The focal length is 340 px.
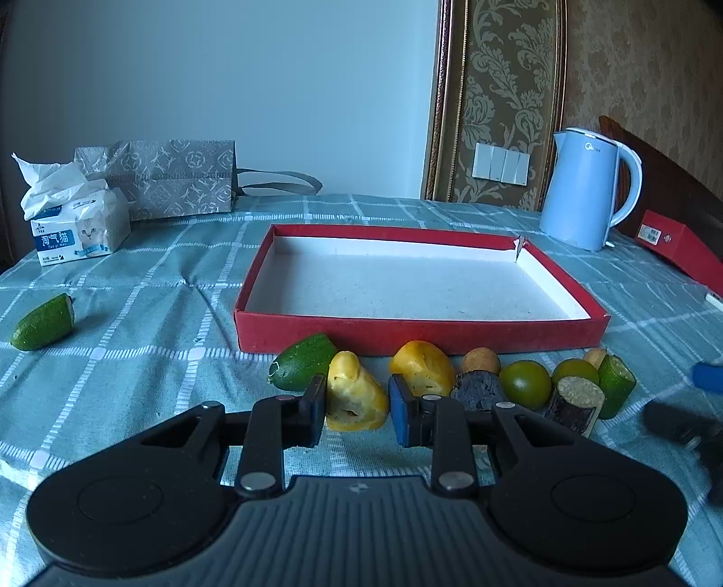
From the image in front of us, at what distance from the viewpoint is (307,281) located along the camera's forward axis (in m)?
0.319

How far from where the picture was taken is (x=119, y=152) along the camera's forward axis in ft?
1.295

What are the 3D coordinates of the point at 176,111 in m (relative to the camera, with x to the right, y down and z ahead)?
(-0.422, -0.439, 0.613)

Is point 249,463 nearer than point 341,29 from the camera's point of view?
Yes

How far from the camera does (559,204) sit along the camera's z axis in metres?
0.557

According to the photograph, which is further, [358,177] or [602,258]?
[358,177]

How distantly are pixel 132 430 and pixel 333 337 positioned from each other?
0.141m

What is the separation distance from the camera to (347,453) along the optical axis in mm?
162

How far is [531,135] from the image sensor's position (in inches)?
28.98

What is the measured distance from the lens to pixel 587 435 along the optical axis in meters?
0.158

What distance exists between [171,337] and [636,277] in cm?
67.6

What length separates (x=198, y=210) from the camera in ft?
1.518

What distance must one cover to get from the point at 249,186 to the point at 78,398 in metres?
0.512

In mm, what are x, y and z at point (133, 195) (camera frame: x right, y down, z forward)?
(-350, -165, 425)

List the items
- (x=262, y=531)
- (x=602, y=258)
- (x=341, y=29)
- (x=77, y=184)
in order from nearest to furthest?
(x=262, y=531) < (x=77, y=184) < (x=602, y=258) < (x=341, y=29)

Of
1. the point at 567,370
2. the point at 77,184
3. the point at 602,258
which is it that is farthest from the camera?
the point at 602,258

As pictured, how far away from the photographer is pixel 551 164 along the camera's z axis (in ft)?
2.538

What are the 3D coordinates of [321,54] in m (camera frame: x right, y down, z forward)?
(-0.080, -0.554, 0.611)

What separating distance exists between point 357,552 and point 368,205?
589 mm

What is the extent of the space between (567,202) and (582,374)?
0.496 metres

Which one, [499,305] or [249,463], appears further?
[499,305]

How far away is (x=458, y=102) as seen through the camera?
66.2 centimetres

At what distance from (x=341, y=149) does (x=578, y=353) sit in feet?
2.179
